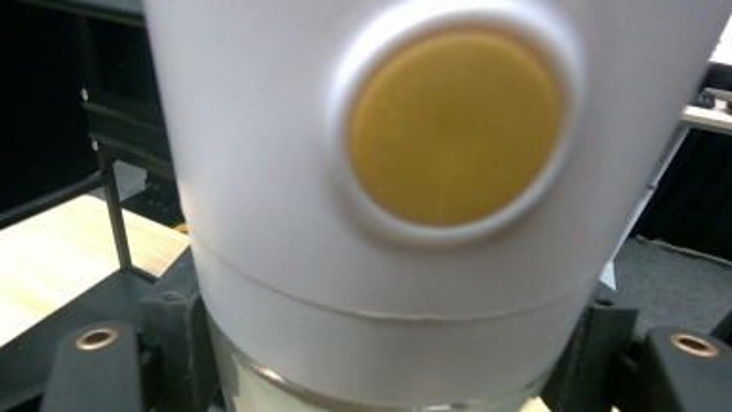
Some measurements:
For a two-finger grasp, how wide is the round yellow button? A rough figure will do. 20 millimetres
